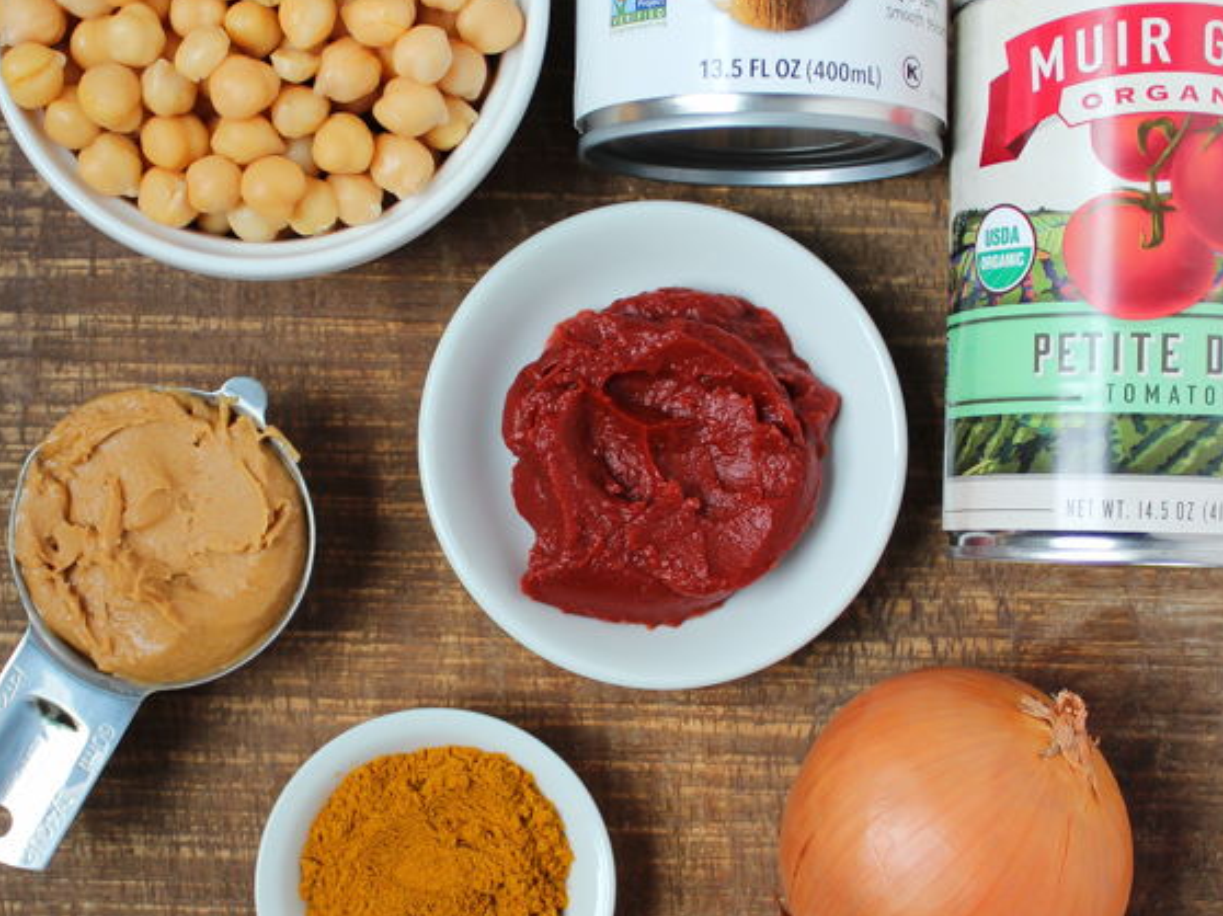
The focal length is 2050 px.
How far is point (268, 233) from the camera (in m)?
0.43
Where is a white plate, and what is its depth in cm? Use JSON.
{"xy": [595, 283], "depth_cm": 45.3}
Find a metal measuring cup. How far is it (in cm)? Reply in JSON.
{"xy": [66, 706], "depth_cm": 44.1}
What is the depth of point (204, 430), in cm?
43.3
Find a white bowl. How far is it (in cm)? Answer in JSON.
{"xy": [492, 108], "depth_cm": 42.6}
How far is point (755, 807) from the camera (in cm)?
46.6
